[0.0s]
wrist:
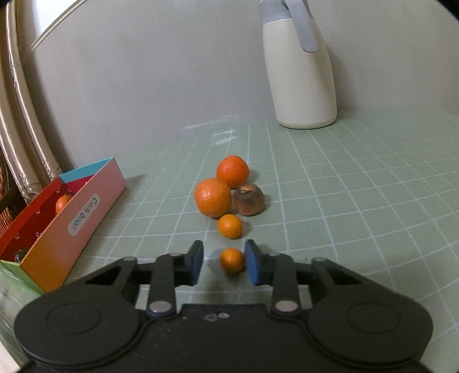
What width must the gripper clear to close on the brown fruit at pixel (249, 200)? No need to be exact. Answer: 1 inch.
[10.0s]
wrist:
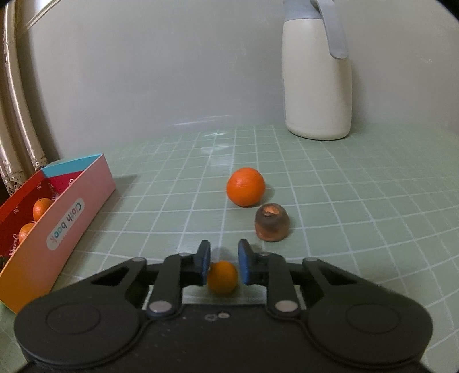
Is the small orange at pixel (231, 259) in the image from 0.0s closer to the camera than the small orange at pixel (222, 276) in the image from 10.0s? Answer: No.
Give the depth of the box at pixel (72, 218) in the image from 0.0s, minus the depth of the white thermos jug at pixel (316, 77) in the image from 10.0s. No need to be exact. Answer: -2 inches.
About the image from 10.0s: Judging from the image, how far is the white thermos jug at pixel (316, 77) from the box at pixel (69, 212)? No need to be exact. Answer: 15 inches.
